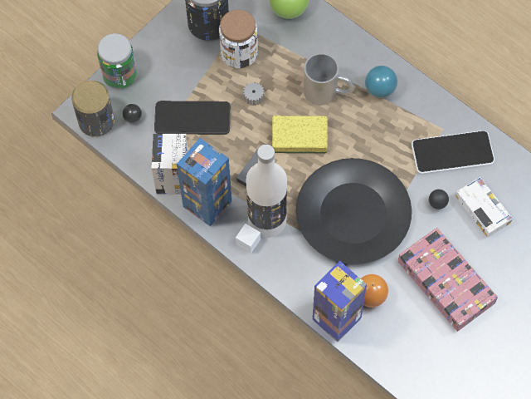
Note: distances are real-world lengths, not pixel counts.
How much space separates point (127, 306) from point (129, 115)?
2.239ft

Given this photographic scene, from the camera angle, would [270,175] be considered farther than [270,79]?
No

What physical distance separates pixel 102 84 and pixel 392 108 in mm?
593

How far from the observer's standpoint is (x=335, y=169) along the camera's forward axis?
274.7 cm

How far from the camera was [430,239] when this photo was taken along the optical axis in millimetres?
2657

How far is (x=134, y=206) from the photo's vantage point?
3.42 metres

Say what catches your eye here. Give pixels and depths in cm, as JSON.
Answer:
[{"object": "phone", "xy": [192, 117], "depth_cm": 280.4}]

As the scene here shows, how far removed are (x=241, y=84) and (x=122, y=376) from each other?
813mm

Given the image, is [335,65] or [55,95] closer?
[335,65]

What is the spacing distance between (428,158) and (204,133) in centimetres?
45.5

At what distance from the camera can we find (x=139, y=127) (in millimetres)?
2805

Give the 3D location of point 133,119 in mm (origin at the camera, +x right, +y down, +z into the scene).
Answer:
(-266, -162, 2782)

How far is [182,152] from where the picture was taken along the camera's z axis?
264.7cm

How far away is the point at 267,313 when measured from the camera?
3.29 m

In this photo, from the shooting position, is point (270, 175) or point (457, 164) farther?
point (457, 164)

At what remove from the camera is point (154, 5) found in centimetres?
365.8

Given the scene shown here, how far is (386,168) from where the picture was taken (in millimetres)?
2743

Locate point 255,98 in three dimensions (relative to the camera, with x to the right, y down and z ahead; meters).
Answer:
(-0.021, -0.206, 2.804)
